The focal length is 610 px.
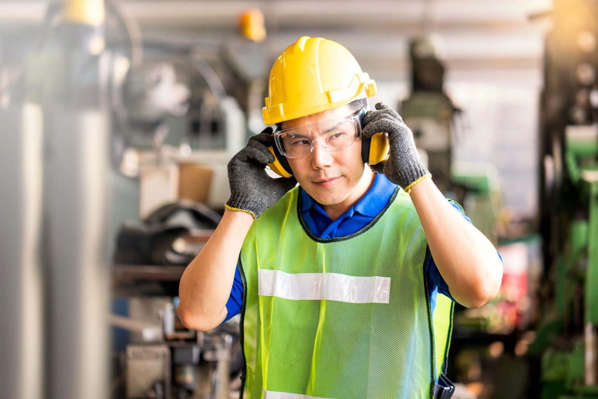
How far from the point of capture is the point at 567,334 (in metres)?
4.91

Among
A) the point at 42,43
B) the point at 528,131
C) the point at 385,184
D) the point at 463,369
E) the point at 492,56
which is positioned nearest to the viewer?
the point at 385,184

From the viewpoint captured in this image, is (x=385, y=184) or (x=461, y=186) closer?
(x=385, y=184)

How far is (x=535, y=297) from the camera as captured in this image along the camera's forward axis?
20.7ft

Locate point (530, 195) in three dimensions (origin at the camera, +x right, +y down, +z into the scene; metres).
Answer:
(5.42, -0.10, 14.21)

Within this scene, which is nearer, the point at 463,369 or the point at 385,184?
the point at 385,184

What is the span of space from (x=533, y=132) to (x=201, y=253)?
15345 mm

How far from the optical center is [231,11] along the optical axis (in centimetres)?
1012

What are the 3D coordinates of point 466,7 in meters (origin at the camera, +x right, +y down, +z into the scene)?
(2.78, -3.16, 10.02)

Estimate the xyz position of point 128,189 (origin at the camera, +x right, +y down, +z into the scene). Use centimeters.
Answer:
(-109, -6, 388)

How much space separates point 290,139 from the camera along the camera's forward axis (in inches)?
66.8

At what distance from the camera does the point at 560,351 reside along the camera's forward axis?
15.0 feet

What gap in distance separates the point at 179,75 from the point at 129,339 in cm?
304

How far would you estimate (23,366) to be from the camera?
59.0 inches

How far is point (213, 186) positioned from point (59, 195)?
2893 millimetres

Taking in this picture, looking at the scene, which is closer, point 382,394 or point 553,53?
point 382,394

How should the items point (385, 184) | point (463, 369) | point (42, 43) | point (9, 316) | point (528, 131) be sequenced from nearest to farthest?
point (9, 316) → point (385, 184) → point (42, 43) → point (463, 369) → point (528, 131)

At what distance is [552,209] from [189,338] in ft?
11.7

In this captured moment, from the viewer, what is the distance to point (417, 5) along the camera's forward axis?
9.95 meters

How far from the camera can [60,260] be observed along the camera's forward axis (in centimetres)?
145

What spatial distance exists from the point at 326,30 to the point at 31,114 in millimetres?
10154

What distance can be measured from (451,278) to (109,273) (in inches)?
32.9

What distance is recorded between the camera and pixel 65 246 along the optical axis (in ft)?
4.66
